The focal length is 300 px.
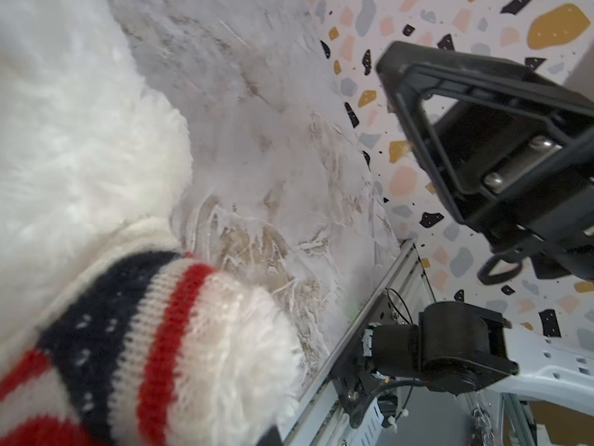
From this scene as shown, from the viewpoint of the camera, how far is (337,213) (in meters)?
0.49

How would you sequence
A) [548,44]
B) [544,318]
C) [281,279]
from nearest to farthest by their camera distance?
[281,279]
[548,44]
[544,318]

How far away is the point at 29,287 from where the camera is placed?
0.231ft

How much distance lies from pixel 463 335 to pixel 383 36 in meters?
0.53

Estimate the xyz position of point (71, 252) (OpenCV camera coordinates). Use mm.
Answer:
(-66, 8, 77)

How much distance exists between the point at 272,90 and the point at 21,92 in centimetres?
38.9

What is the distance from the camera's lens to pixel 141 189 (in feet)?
0.33

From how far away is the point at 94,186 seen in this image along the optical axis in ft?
0.28

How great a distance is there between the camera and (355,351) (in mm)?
408

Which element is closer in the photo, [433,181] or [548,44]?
[433,181]

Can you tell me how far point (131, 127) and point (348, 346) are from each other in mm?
383

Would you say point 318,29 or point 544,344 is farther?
point 318,29

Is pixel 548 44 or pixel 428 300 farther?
pixel 428 300

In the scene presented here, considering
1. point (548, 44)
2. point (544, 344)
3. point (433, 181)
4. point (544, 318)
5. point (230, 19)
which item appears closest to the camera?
point (433, 181)

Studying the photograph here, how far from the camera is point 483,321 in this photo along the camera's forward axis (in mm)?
371

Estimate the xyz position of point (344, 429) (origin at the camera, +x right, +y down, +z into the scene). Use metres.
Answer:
(0.053, 0.230, 0.365)

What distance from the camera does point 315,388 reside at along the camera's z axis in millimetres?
345

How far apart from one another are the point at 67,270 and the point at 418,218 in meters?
0.70

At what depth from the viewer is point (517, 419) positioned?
1030mm

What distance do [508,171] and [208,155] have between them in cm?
24.0

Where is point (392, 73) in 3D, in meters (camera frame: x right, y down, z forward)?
(0.043, -0.067, 0.158)

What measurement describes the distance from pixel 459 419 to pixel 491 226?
63.6cm

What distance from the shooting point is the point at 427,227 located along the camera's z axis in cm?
70.1
